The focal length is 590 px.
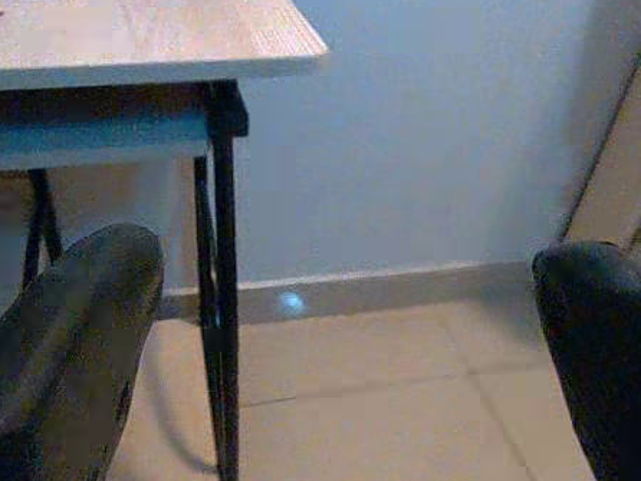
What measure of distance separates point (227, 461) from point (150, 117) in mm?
474

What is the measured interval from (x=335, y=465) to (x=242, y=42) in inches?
27.19

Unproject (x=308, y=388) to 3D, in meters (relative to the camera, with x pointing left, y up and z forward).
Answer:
(0.021, -0.241, 0.974)

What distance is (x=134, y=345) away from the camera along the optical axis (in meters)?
0.087

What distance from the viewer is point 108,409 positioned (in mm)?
76

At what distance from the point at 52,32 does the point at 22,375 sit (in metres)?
0.355

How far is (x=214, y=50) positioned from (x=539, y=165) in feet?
2.564

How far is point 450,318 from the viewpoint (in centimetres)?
111.4

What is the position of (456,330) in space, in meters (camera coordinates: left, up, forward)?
(-0.246, -0.164, 1.093)

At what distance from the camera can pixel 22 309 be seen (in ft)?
0.227

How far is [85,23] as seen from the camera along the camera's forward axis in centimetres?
37.1

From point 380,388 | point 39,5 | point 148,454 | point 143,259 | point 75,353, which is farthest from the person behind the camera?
point 380,388

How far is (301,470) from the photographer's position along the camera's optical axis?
2.866 ft

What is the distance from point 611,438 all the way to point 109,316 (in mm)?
67

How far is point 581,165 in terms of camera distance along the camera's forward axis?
102.5cm

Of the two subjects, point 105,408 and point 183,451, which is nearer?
point 105,408

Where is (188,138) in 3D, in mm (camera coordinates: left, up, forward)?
(89, 69, 396)

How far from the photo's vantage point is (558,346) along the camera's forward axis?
9.3 centimetres

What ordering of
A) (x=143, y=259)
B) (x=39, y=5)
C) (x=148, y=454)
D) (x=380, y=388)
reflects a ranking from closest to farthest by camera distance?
(x=143, y=259) < (x=39, y=5) < (x=148, y=454) < (x=380, y=388)

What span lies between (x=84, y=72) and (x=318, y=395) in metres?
0.740

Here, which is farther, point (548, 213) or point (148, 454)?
point (548, 213)

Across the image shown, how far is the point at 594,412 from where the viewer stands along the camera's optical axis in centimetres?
8.3

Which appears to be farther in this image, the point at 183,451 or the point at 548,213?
the point at 548,213
